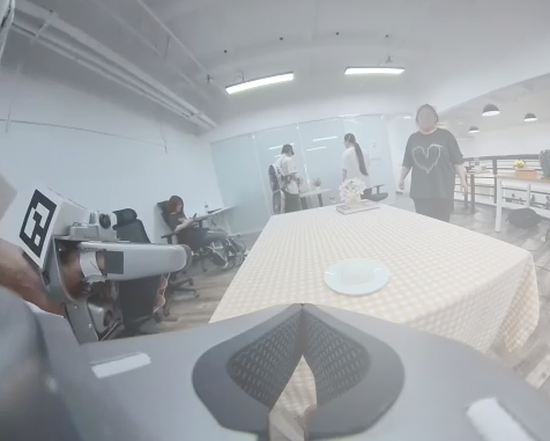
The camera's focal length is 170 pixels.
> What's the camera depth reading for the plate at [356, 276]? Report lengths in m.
The distance between the camera and the plate at [356, 276] comes out to 0.38 m.
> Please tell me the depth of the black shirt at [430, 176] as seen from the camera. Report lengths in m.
The black shirt at [430, 176] has a depth from the camera of 1.19 m.
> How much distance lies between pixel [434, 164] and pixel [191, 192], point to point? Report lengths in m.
distance from pixel [434, 164] to pixel [191, 192] is roughly 3.71 m
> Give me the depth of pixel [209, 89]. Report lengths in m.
The camera sees pixel [209, 89] at a depth of 3.37 m.
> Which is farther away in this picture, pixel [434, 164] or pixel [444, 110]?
In terms of distance to the camera, between pixel [434, 164] and pixel [444, 110] the larger belongs to pixel [444, 110].
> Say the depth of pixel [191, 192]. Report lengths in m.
In camera coordinates, pixel [191, 192] has a depth of 3.28 m.
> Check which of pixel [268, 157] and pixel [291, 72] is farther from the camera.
Of pixel [268, 157] and pixel [291, 72], the one farther from the camera is pixel [268, 157].
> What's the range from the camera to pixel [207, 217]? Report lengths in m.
The estimated depth of pixel [207, 217] from the camera is 3.05 m.
